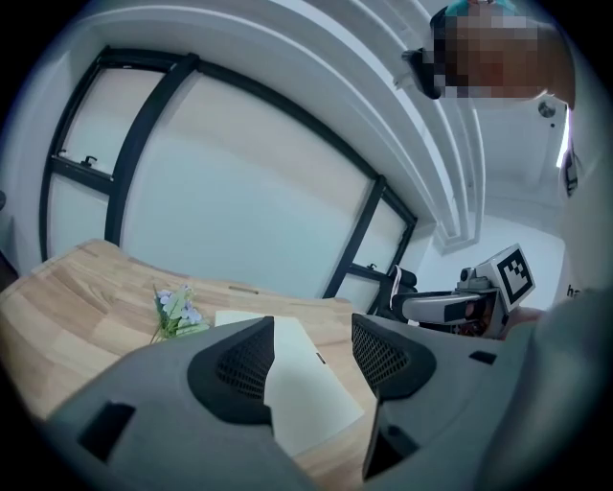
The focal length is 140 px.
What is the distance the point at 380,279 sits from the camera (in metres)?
1.527

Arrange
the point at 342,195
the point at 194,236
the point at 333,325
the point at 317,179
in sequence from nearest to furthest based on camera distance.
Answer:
the point at 333,325
the point at 194,236
the point at 317,179
the point at 342,195

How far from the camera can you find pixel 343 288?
4.425 ft

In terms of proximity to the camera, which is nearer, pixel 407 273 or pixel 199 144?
pixel 199 144

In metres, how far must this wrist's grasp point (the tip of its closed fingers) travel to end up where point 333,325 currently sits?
0.527

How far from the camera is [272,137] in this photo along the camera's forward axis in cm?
75.0

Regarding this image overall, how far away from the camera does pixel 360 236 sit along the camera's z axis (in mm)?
1195

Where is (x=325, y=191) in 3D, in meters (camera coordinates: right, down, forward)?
(0.116, -0.387, 1.011)

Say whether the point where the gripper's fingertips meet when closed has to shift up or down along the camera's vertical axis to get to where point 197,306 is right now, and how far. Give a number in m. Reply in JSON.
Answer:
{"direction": "down", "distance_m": 0.123}

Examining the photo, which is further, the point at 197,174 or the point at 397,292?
the point at 397,292

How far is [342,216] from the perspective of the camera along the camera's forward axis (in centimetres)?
114.1

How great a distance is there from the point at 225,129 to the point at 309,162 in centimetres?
55.9

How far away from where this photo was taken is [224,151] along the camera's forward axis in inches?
26.08

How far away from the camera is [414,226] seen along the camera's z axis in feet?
5.225

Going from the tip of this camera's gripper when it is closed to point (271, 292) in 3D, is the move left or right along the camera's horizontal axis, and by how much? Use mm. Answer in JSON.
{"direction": "left", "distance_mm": 171}

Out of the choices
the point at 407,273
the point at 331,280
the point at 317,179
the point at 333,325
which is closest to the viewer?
the point at 333,325

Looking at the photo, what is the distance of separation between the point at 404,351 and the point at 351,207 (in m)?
1.203

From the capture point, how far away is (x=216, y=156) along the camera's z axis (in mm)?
654

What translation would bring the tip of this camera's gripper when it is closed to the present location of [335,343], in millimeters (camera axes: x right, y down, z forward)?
(83, 286, 324)

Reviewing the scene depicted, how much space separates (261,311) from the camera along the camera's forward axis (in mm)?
458

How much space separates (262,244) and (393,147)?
1.082m

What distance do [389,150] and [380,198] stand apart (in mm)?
528

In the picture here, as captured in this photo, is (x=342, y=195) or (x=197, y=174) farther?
(x=342, y=195)

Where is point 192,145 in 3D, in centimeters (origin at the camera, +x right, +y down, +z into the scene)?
(-64.2, -54.6, 57.0)

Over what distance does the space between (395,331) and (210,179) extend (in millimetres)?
950

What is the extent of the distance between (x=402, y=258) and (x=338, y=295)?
977 mm

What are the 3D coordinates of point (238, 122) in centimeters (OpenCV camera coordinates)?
(-40.4, -70.5, 63.7)
